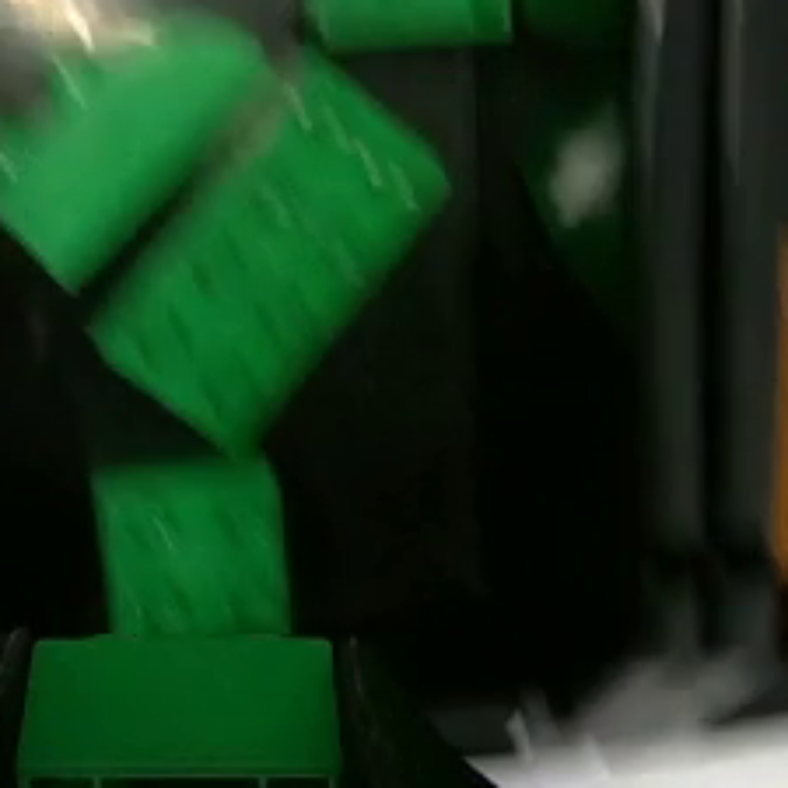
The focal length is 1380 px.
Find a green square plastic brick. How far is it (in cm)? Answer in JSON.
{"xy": [190, 530], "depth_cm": 24.4}
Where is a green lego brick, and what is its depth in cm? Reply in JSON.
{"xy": [173, 758], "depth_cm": 12.9}
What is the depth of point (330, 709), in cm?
13.4
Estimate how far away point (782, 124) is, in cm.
17.9
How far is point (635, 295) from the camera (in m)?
0.19
